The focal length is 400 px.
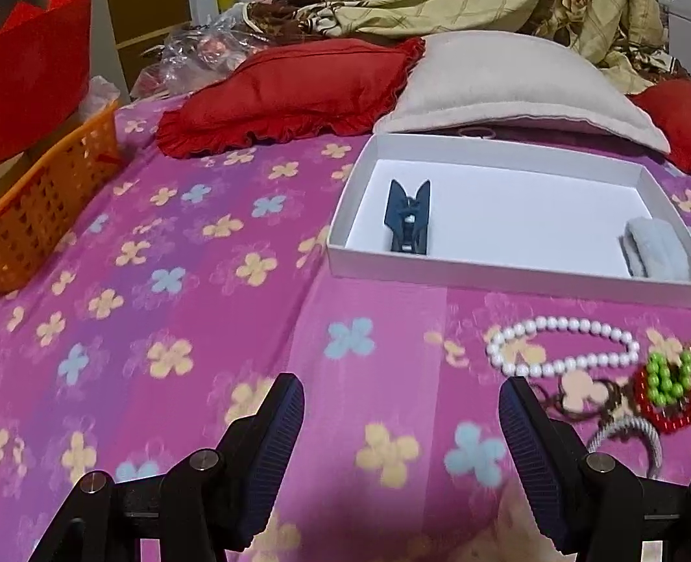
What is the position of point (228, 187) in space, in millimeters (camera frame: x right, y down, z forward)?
(-144, -112, 461)

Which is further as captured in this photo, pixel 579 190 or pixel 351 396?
pixel 579 190

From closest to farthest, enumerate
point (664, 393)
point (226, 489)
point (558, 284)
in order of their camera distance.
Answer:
1. point (226, 489)
2. point (664, 393)
3. point (558, 284)

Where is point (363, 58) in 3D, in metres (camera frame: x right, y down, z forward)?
(0.017, -0.335, 0.539)

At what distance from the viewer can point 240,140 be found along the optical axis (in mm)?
529

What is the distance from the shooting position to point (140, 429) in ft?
0.805

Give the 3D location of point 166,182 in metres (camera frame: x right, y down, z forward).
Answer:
(-0.245, -0.131, 0.493)

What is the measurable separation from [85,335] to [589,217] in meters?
0.512

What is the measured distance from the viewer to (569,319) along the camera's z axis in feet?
0.864

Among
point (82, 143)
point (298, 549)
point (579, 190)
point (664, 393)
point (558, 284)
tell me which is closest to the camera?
point (298, 549)

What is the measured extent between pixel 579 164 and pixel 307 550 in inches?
18.40

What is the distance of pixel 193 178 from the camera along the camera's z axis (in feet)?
1.611

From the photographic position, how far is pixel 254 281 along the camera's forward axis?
1.110 ft

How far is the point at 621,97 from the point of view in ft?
1.415

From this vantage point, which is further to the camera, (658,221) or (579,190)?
(579,190)

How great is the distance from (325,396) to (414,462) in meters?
0.072

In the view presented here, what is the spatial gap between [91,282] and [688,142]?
82.8 centimetres

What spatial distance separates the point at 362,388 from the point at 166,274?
225 millimetres

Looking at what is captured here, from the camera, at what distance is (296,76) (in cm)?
53.3

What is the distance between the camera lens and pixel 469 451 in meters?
0.215

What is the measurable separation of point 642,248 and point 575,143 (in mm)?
269

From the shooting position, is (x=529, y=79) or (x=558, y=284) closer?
(x=558, y=284)

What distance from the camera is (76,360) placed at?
294mm
